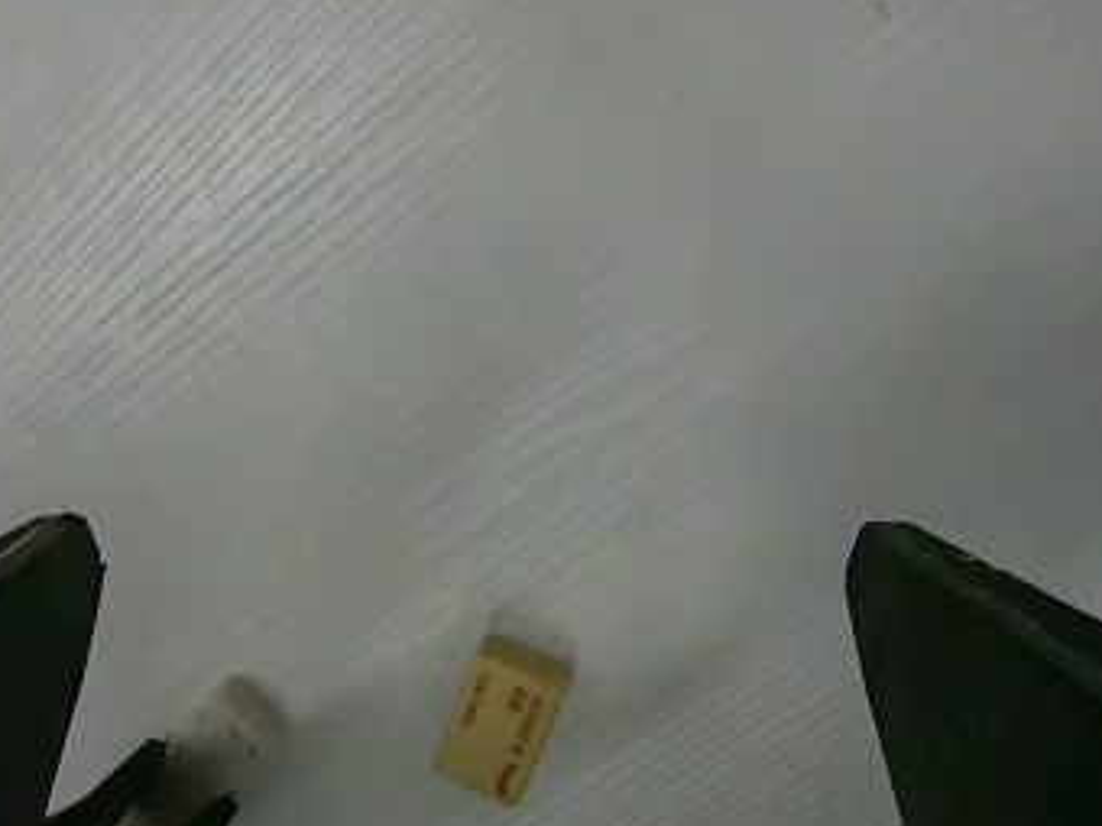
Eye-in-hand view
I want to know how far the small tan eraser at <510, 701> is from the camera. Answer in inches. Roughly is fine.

11 in

